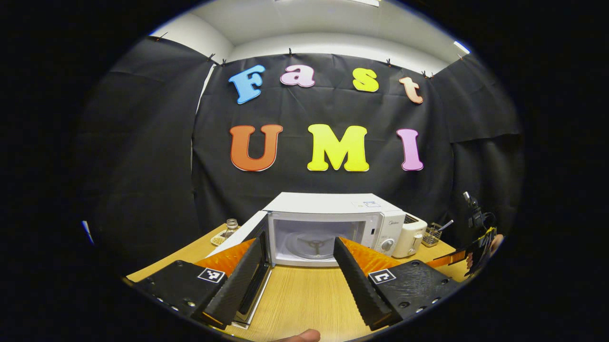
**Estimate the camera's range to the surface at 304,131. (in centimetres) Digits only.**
79.7

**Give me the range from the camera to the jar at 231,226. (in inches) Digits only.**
12.9

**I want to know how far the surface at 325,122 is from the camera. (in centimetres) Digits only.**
79.9

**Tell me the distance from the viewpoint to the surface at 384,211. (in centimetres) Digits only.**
35.2

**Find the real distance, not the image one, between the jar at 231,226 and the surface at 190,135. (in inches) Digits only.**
27.7

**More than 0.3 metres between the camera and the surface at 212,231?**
Yes

